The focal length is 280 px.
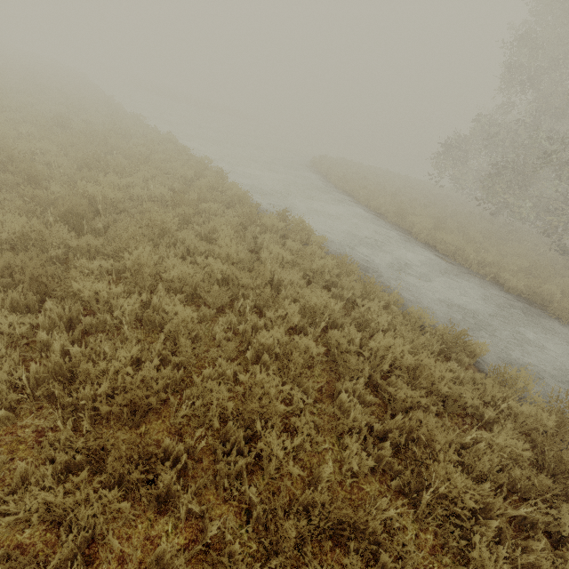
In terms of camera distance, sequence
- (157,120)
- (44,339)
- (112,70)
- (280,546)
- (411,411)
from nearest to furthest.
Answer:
(280,546) → (44,339) → (411,411) → (157,120) → (112,70)

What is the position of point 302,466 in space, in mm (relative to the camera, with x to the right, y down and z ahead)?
(201, 2003, 3135)

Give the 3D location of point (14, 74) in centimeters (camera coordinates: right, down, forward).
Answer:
(-1780, -1387, 1877)

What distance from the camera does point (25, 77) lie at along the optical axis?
1752cm

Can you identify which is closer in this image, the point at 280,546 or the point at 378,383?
the point at 280,546

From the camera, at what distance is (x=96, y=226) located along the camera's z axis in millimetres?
5789

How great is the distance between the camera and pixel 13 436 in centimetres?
266

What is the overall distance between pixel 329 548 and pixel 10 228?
5941mm

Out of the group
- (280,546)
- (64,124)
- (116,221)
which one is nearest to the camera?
(280,546)

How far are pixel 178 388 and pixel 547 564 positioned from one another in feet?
13.1

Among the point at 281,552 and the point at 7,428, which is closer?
the point at 281,552

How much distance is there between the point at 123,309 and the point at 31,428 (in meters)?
1.62

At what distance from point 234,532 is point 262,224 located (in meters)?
6.85

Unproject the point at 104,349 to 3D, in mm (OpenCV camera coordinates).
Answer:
(-2162, 785, 3416)

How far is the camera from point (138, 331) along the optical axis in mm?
4102

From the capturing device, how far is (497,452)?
3.67 meters

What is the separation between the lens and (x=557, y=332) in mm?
8266

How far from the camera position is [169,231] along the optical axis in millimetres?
6219

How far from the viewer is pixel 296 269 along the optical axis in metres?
6.09

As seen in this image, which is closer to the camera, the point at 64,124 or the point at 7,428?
the point at 7,428

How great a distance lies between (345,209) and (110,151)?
10169 mm

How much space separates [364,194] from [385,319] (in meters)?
13.2
